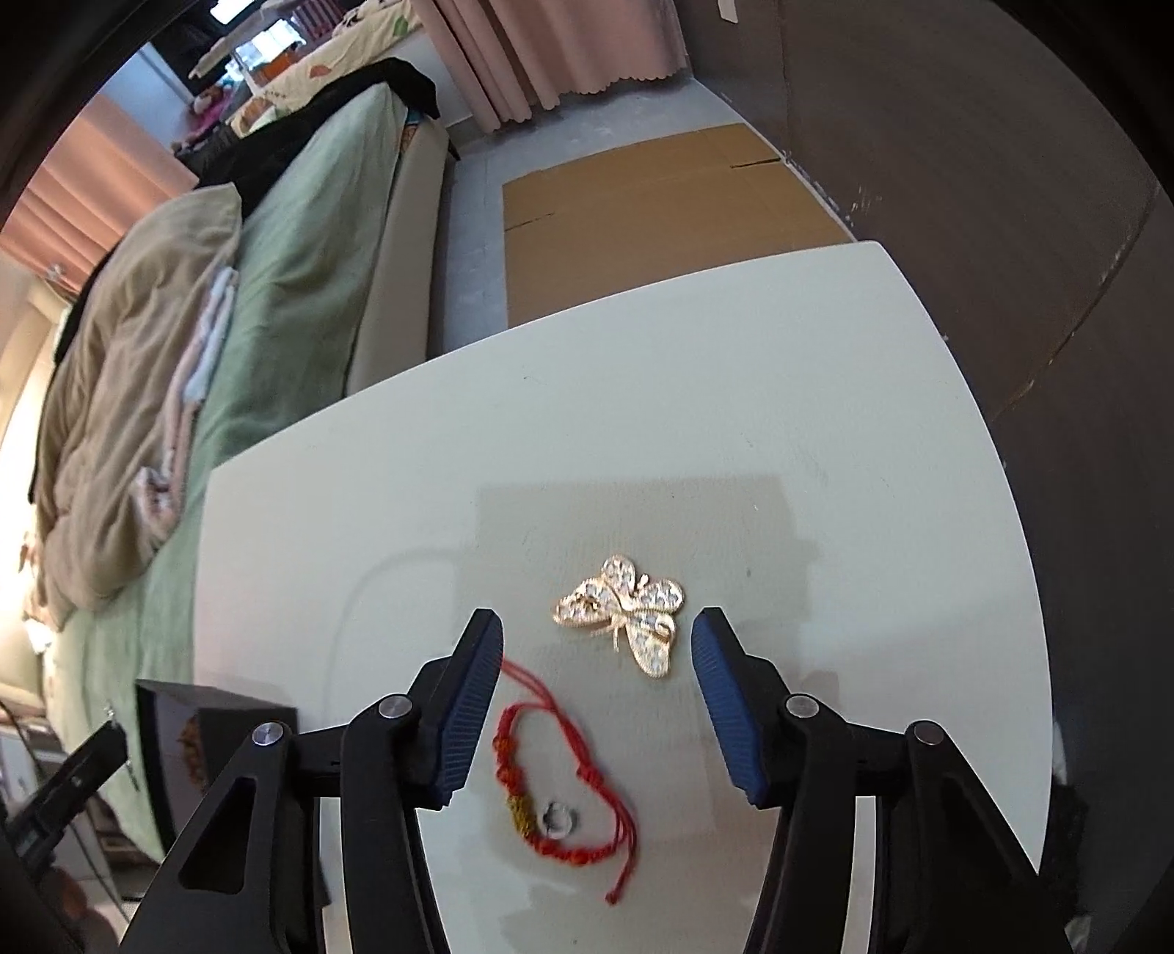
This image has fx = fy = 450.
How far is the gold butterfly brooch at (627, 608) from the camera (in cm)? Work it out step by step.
True span ≈ 3.4 cm
Edge pixels: (582, 582), (674, 636)
Span in pixels = √((674 − 582)² + (636 − 582)²) = 107 px
Depth = focal length × true span / span in pixels = 450 × 3.4 / 107 = 14.3 cm
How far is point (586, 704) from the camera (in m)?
0.136
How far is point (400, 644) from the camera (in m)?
0.162
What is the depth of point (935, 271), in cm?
45.0
